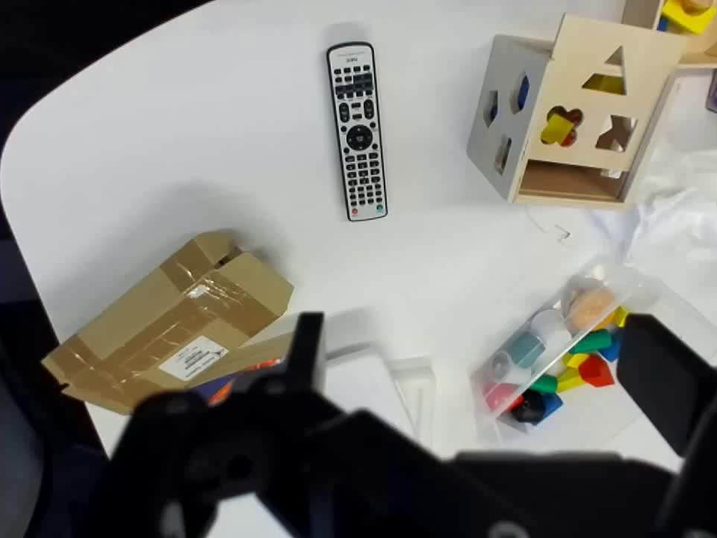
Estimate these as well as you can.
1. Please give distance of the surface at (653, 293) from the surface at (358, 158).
20 inches
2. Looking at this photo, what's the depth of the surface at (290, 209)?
27 inches
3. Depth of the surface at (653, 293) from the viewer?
32 inches
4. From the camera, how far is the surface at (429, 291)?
30 inches
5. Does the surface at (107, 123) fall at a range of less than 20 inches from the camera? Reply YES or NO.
NO
